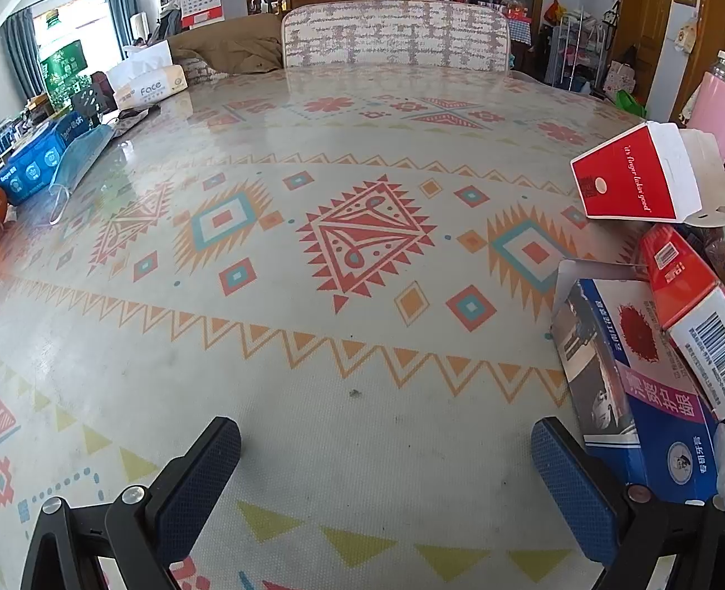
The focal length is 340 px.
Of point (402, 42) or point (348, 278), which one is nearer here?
point (348, 278)

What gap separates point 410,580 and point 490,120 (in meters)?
0.36

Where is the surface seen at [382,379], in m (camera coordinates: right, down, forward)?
(0.007, 0.032, 0.126)

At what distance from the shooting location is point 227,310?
0.15m

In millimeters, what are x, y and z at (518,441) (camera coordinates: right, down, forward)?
(55, 52, 105)

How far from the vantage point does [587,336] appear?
0.341 feet

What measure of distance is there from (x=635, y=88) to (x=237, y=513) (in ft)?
12.86

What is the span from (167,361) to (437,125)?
280 mm

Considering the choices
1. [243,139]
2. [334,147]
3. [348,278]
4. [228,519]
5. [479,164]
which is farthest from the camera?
[243,139]

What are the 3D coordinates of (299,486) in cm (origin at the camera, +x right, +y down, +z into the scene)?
(-2.2, 6.4, 10.1)

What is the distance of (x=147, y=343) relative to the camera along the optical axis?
143mm

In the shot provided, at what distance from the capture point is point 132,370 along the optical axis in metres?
0.13

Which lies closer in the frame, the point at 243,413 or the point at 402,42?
the point at 243,413

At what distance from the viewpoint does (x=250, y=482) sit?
102 mm

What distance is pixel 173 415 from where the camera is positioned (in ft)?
0.39

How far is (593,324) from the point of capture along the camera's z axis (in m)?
0.10

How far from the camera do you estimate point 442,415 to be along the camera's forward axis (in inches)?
4.52

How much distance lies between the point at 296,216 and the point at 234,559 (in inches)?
6.85

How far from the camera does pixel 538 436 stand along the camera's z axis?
0.10m

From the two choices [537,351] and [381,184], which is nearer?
[537,351]

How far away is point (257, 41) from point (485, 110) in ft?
1.56

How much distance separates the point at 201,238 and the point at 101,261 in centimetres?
8.8

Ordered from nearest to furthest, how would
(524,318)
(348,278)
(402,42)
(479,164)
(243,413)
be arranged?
(243,413)
(524,318)
(348,278)
(479,164)
(402,42)
